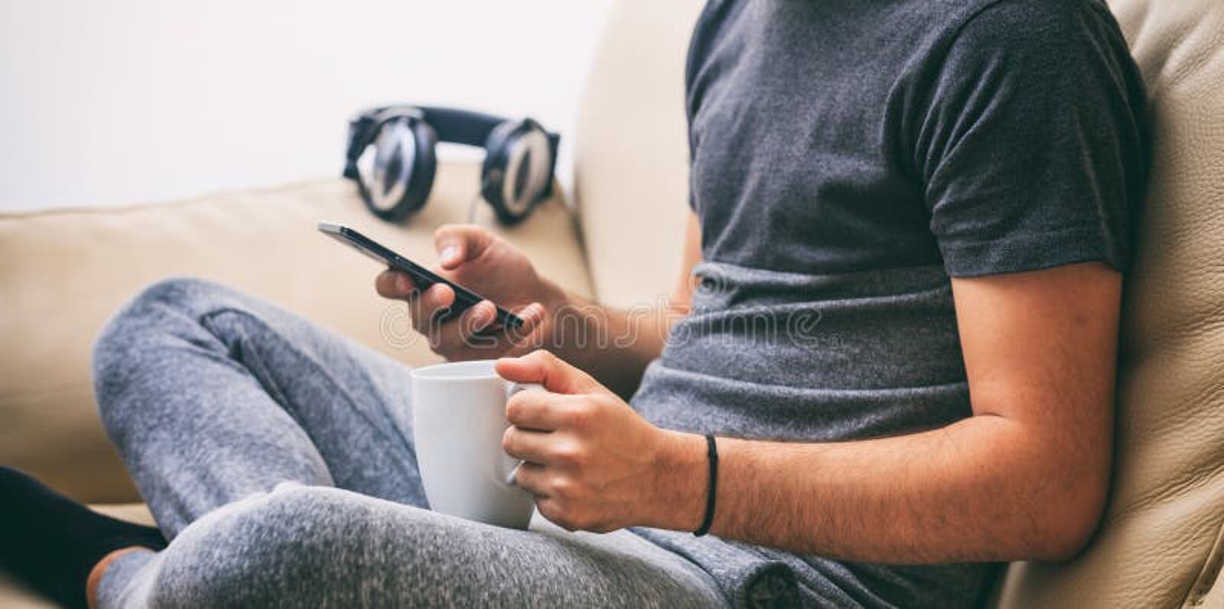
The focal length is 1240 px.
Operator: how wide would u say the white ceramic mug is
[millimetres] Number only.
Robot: 84
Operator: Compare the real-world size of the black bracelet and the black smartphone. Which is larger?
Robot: black smartphone
